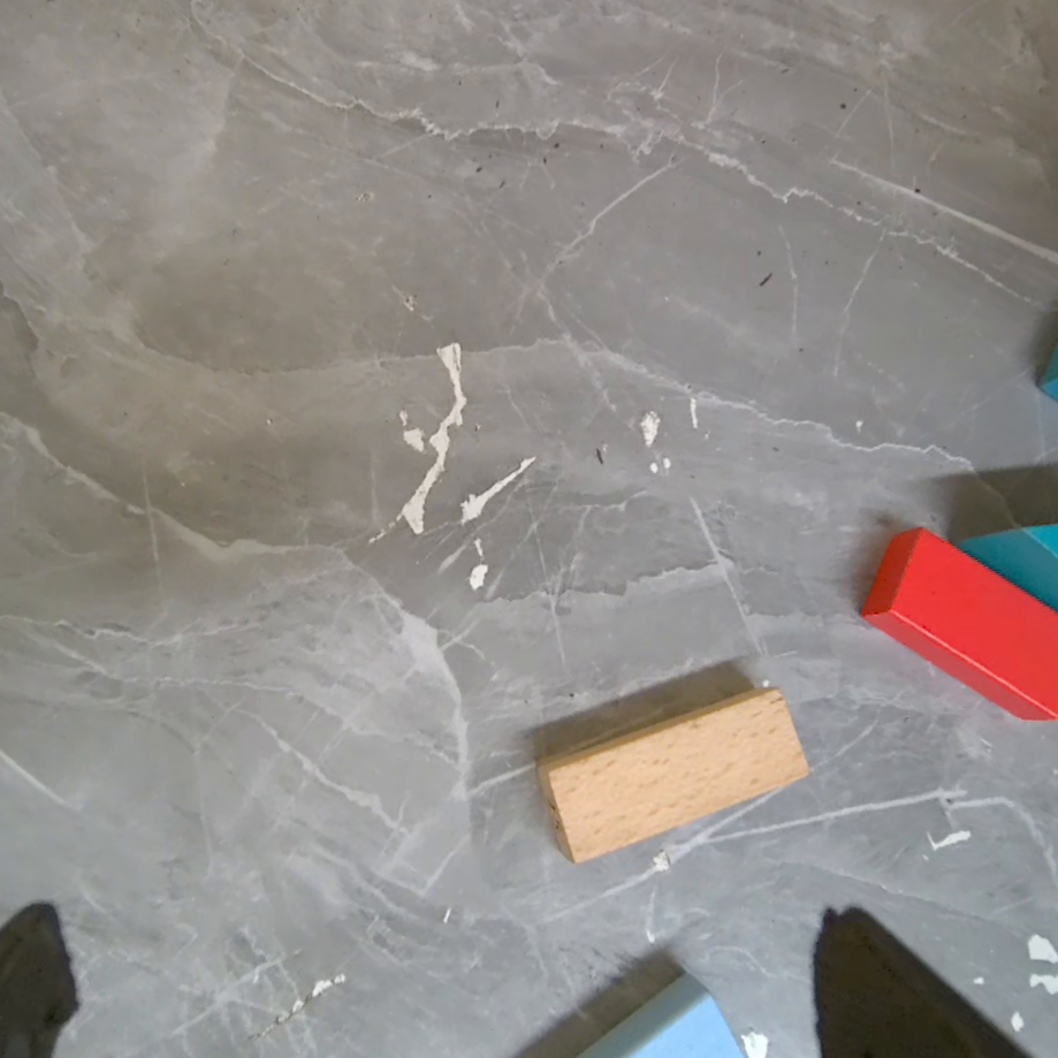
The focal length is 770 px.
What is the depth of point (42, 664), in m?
0.218
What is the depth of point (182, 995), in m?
0.204
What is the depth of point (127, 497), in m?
0.230
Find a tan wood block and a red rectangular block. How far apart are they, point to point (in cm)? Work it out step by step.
Tan wood block: pixel (713, 758), depth ≈ 21.8 cm
Red rectangular block: pixel (943, 604), depth ≈ 23.4 cm
Offset across the image ≈ 8.5 cm
Depth offset = 23.4 − 21.8 = 1.6 cm
Distance = √(offset across the image² + depth offset²) = √(8.5² + 1.6²) = 8.6 cm
